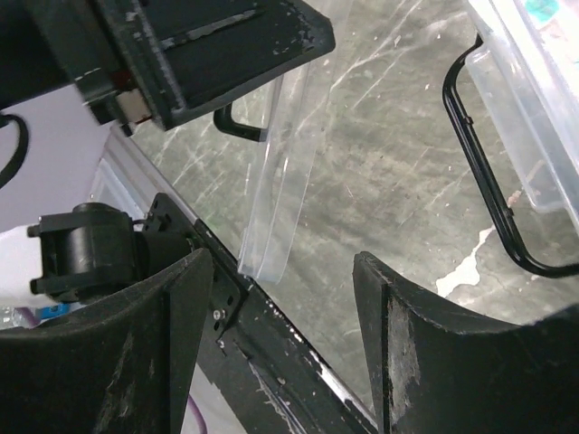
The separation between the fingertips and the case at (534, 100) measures 103 mm.
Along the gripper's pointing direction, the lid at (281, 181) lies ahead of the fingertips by 159 mm.
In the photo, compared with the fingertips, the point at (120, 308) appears lower.
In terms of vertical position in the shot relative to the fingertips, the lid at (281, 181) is further up.
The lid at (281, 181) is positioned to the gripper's left.
